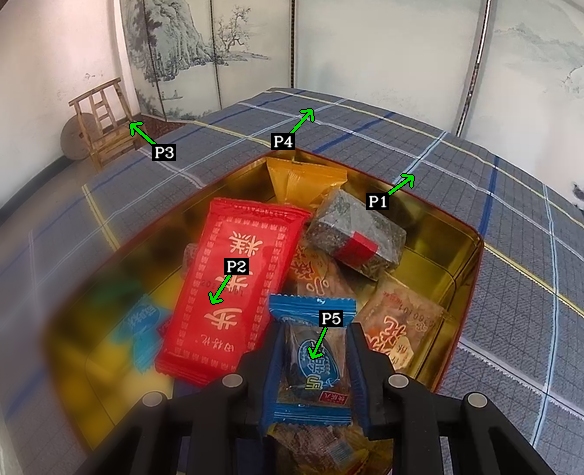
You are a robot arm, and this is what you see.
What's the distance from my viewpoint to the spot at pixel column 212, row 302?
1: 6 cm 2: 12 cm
2: 12 cm
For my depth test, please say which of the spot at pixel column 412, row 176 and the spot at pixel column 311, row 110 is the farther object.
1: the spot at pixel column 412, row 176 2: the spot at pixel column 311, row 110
2: the spot at pixel column 311, row 110
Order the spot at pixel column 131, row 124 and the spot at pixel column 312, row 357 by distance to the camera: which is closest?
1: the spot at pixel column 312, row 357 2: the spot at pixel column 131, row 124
1: the spot at pixel column 312, row 357
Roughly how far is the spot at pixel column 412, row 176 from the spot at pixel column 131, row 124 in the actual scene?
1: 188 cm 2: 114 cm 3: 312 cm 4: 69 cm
1: 188 cm
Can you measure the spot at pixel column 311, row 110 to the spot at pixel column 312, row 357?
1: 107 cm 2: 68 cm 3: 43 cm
3: 43 cm
